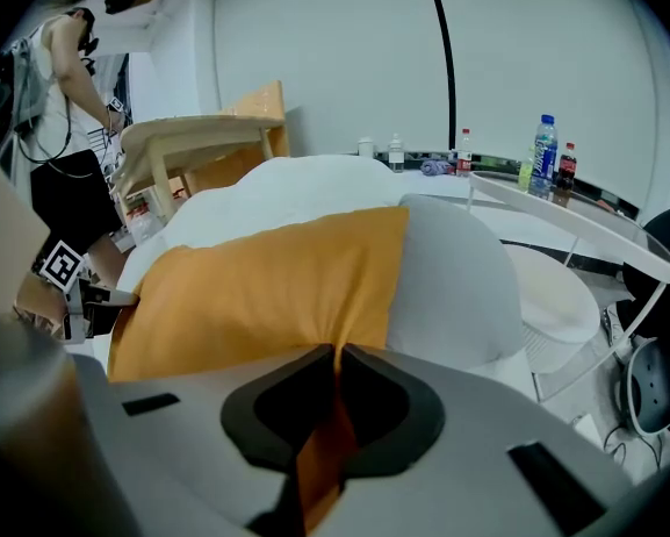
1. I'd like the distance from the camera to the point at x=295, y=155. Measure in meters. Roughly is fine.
1.08
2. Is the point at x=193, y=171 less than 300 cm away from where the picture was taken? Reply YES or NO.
YES
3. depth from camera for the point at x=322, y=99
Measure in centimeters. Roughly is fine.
79
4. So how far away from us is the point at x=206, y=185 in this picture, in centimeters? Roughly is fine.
126
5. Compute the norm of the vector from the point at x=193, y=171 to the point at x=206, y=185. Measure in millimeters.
230
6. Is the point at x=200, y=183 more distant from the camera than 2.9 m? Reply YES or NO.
NO
